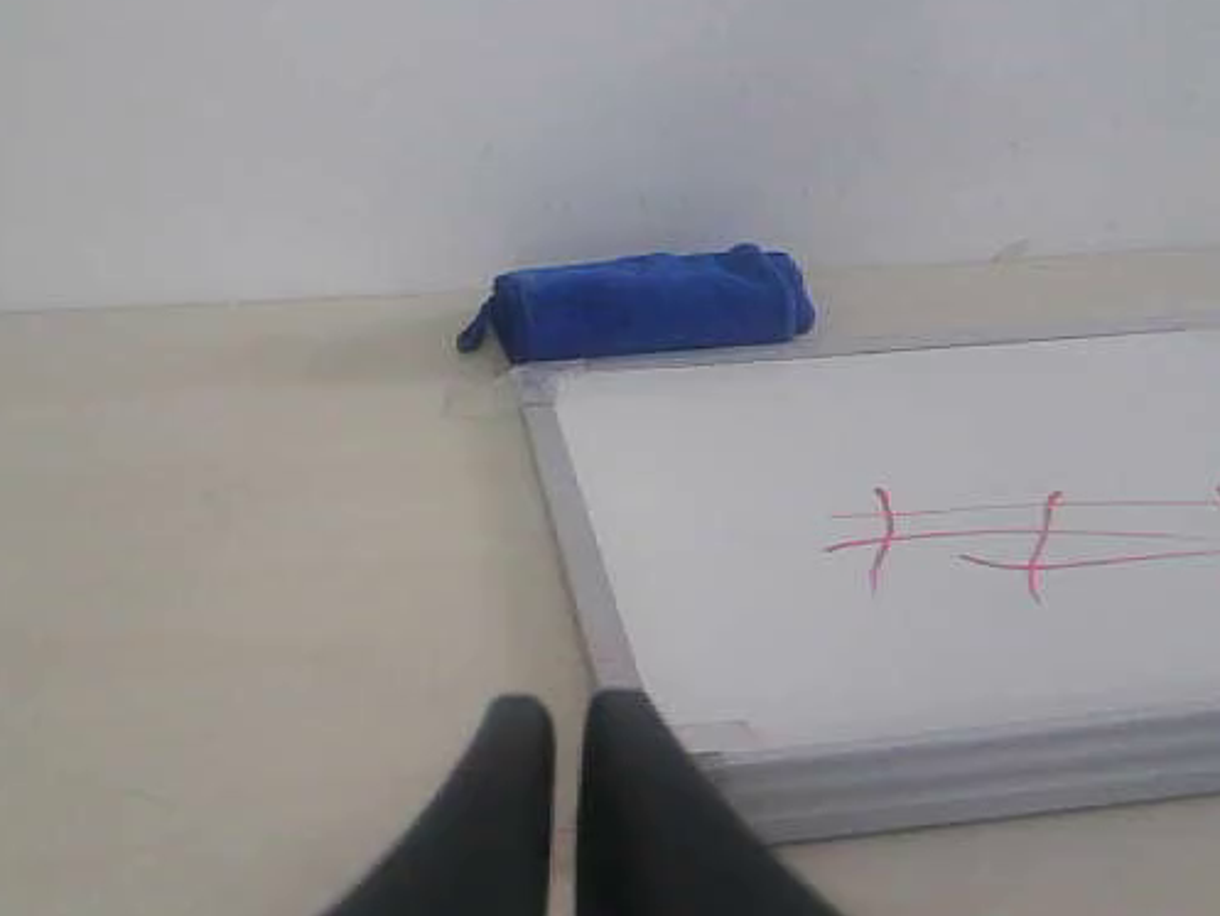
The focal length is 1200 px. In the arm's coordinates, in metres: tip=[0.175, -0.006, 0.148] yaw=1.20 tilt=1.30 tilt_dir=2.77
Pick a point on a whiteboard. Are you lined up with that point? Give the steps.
Whiteboard: pixel (970, 534)
Going straight down, the gripper lands: below the image
Gap right in the image ≈ 0.152 m
Gap up in the image ≈ 0.301 m
Image right, in the arm's axes = (cos(yaw), sin(yaw)) = (cos(1.20), sin(1.20)) = (0.362, 0.932)
Image up, in the arm's axes = (-sin(yaw), cos(yaw)) = (-0.932, 0.362)
Move = gap right * image right + gap up * image up = 0.152 * (0.362, 0.932) + 0.301 * (-0.932, 0.362) = (-0.226, 0.251) m
New position = tip + move = (0.175, -0.006) + (-0.226, 0.251) = (-0.051, 0.245) m
Distance to move = sqrt((-0.226)^2 + 0.251^2) = 0.338 m
Lined up (within 0.02 m)? 0.338 >= 0.02, so no
